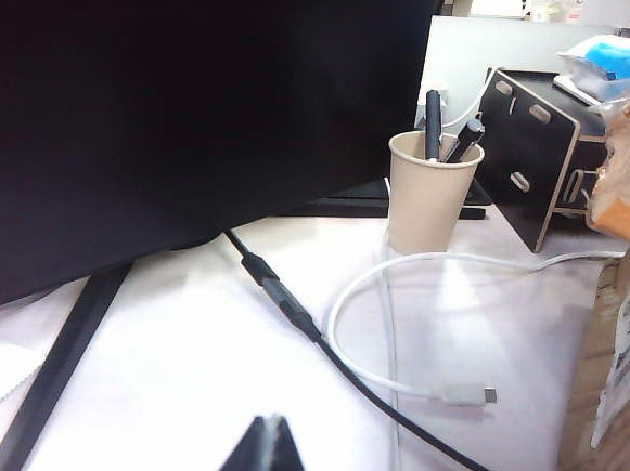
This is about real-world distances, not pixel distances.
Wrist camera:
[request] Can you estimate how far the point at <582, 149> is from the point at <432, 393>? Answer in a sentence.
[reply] The distance of the point at <432, 393> from the point at <582, 149> is about 0.24 meters.
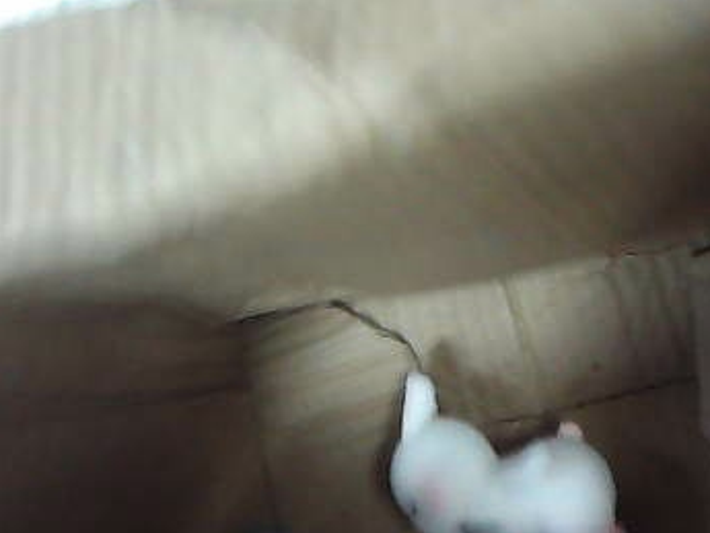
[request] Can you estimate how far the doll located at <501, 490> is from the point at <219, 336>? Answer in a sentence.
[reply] The distance of the point at <219, 336> from the doll located at <501, 490> is about 0.09 meters.
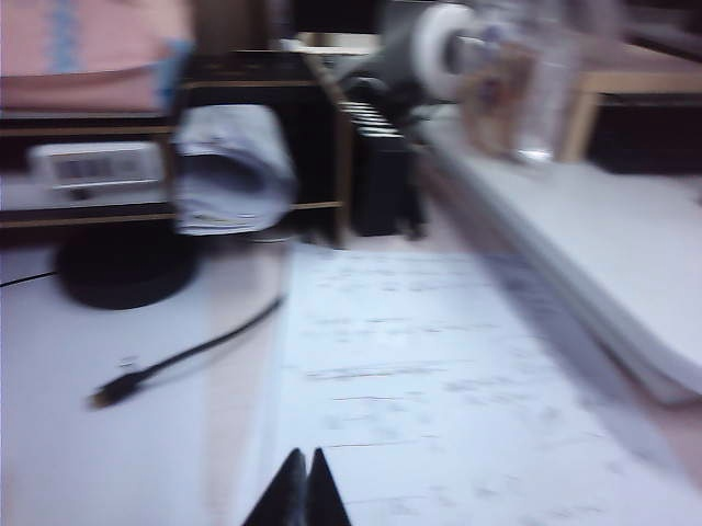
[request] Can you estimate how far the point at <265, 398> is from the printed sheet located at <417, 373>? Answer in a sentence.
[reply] The distance of the printed sheet located at <417, 373> from the point at <265, 398> is about 0.09 meters.
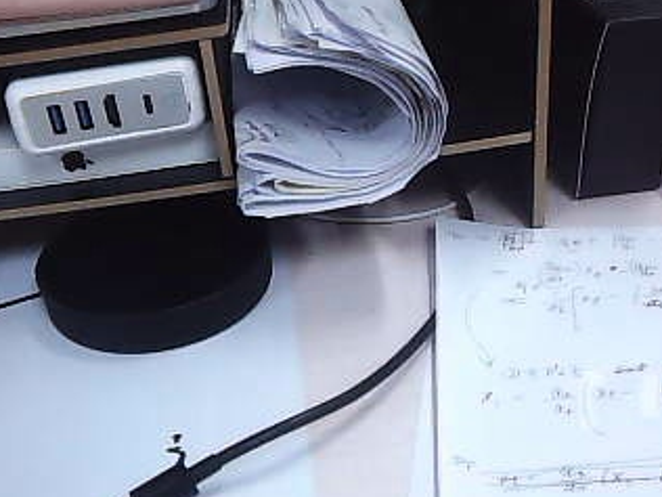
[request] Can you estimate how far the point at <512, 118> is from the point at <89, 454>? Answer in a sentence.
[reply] The distance of the point at <89, 454> from the point at <512, 118> is about 0.21 meters.
